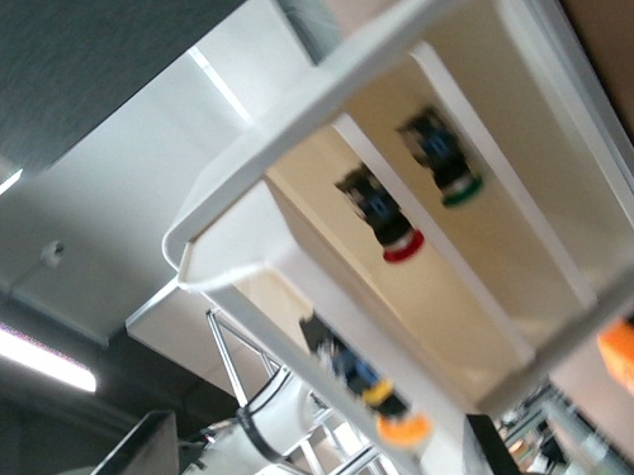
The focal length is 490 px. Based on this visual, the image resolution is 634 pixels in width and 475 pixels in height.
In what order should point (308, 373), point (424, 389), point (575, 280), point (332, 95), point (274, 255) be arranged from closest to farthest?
point (274, 255) → point (424, 389) → point (332, 95) → point (308, 373) → point (575, 280)

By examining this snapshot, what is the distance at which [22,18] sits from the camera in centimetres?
231.8

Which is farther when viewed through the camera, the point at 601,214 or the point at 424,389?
the point at 601,214

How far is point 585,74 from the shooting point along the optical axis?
0.321 meters

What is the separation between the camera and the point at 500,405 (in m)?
0.381

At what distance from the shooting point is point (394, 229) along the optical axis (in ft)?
1.235

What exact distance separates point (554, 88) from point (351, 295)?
0.739ft

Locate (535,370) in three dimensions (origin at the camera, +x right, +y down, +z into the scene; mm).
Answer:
(176, 107, 380)

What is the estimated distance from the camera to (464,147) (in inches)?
14.70

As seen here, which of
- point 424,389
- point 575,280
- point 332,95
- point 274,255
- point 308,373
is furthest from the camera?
point 575,280

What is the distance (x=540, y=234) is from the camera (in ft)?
1.160

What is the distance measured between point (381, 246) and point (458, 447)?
0.167 m

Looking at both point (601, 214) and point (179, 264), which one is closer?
point (179, 264)

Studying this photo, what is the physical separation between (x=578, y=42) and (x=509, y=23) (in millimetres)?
48

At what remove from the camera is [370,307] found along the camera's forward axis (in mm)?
236

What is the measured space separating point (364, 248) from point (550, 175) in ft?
0.516

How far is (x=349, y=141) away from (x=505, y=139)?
0.124 metres

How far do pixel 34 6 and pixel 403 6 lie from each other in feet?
8.245

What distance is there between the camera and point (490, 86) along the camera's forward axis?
1.097 feet

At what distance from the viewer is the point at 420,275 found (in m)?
0.393

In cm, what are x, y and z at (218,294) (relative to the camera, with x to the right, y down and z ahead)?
(-6.1, 3.6, 31.4)

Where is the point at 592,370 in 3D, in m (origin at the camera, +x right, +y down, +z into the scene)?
(0.505, 0.244, 0.855)

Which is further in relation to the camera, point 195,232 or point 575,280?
point 575,280
